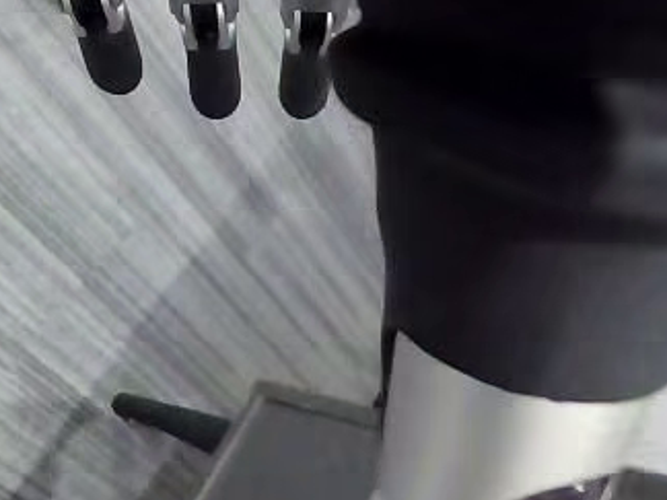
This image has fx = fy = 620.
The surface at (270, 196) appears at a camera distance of 34.6 inches.
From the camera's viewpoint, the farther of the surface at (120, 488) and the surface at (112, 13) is the surface at (120, 488).
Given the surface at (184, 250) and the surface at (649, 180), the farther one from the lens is the surface at (184, 250).
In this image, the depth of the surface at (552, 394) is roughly 2.5 inches.
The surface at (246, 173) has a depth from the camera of 33.3 inches.
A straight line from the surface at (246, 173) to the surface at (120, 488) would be 16.2 inches long.
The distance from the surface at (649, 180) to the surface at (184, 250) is 30.2 inches.
